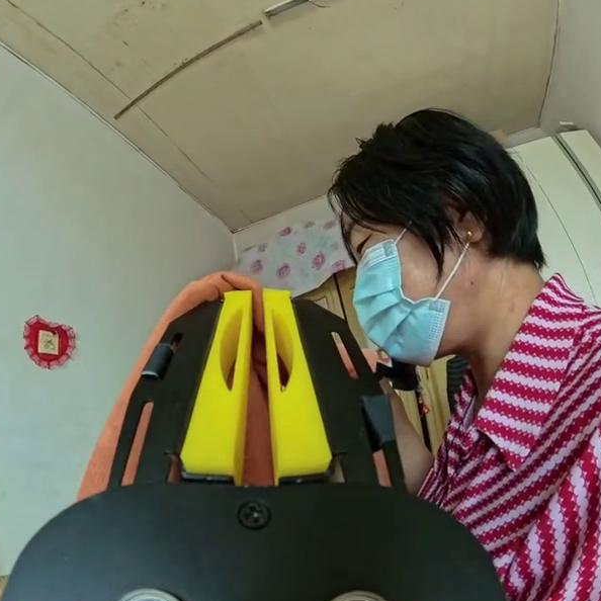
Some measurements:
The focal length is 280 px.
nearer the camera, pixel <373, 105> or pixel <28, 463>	pixel <28, 463>
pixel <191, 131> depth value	219 cm
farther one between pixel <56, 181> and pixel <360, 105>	pixel <360, 105>
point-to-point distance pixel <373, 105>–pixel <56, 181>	265 cm
